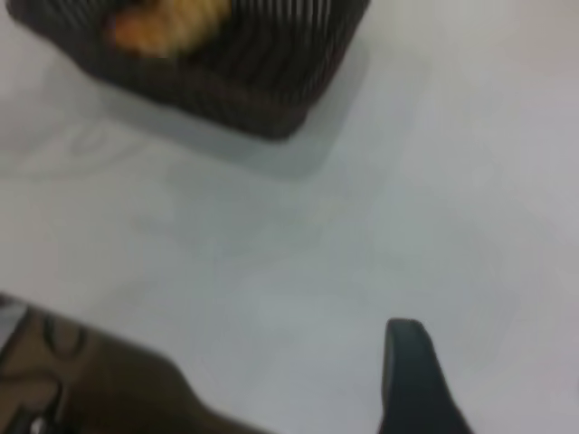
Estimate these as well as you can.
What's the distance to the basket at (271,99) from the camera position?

In camera coordinates, the basket at (271,99) has a depth of 429 millimetres.

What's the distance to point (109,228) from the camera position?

In camera coordinates, point (109,228) has a depth of 488 millimetres.

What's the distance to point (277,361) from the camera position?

In camera coordinates, point (277,361) has a depth of 429 millimetres.

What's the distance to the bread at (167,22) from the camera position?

In camera coordinates, the bread at (167,22) has a depth of 522 millimetres.

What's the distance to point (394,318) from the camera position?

In camera coordinates, point (394,318) has a depth of 444 millimetres.

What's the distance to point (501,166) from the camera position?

In camera coordinates, point (501,166) has a depth of 514 millimetres.

